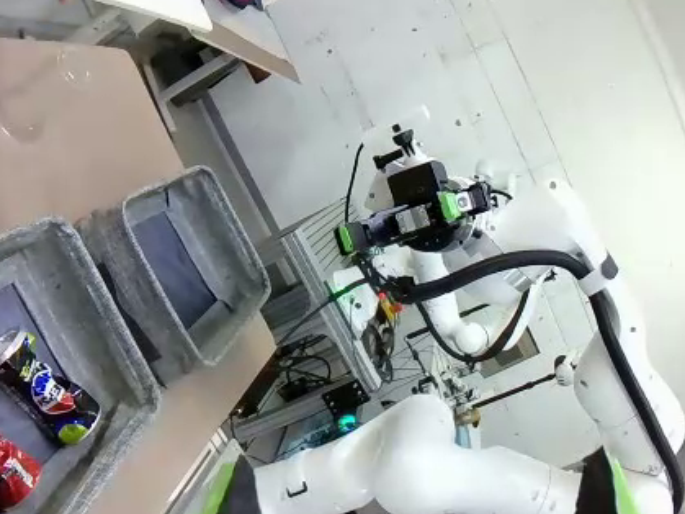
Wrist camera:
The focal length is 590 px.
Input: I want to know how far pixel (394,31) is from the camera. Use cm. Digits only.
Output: 334.2
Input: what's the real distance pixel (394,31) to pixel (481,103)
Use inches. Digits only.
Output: 26.2
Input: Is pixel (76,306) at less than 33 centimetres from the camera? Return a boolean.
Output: False
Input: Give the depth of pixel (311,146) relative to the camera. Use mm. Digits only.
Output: 3552
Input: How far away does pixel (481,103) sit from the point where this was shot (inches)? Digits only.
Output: 132.0
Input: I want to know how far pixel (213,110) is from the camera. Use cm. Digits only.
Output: 360.4
